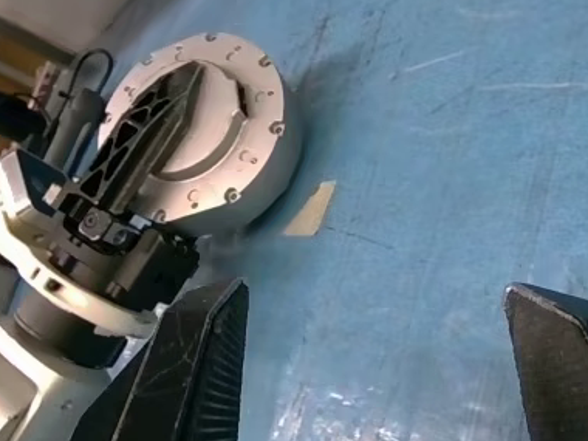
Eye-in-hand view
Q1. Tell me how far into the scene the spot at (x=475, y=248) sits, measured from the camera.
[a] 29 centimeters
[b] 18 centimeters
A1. b

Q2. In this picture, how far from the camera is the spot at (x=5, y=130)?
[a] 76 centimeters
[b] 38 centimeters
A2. a

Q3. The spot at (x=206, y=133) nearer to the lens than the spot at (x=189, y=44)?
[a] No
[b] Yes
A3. b

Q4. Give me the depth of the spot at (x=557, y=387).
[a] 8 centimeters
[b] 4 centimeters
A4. a

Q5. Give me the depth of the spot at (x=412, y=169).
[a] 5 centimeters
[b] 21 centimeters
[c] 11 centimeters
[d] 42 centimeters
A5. b

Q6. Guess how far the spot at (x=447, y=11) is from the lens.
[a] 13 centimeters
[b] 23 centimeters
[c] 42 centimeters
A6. b

